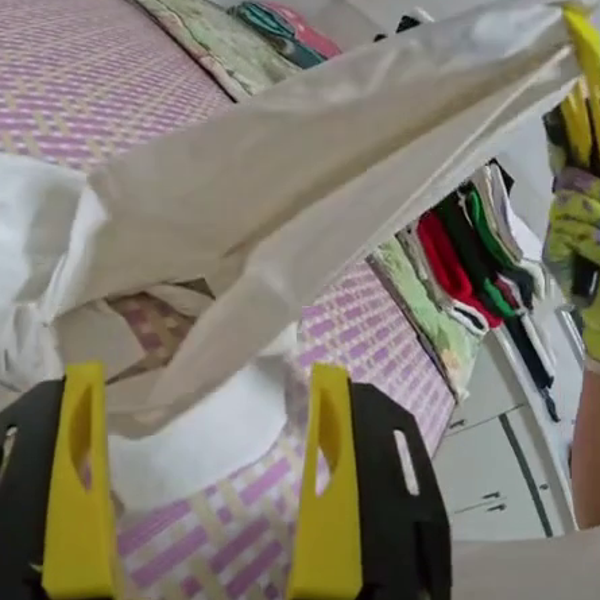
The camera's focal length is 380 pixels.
> Estimate the camera's range to the surface at x=540, y=495.
1) 2.841 meters 2) 1.471 meters
2)
> Tell me how far into the scene the surface at x=498, y=196 sits, measured from the camera.
1) 0.419 meters 2) 0.749 meters
2)
> When you look at this photo, can you tell me which of the two, the surface at x=41, y=93 or the surface at x=483, y=277, is positioned farther away from the camera that took it?
1) the surface at x=41, y=93 2) the surface at x=483, y=277
2)
